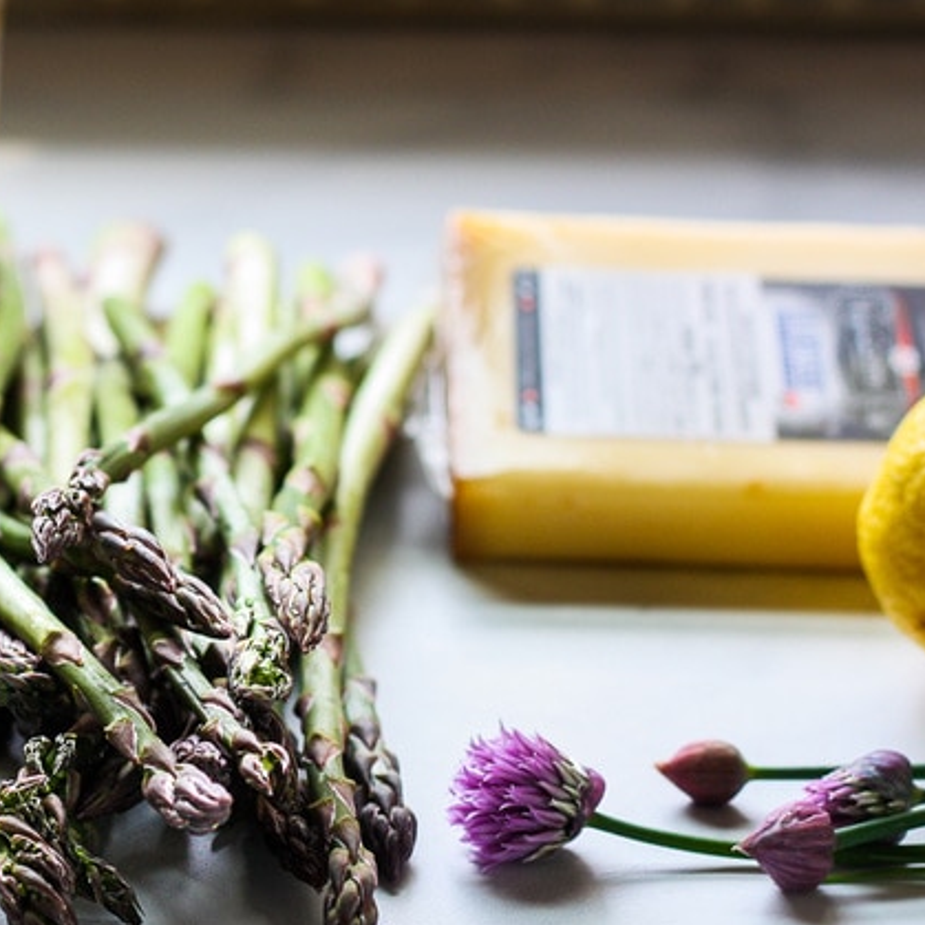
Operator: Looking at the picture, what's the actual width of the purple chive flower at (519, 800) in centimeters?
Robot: 2.5 centimeters
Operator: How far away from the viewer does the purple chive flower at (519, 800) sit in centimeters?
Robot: 54.2 centimeters
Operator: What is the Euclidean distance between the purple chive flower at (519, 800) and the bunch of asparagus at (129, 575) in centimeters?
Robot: 7.2 centimeters
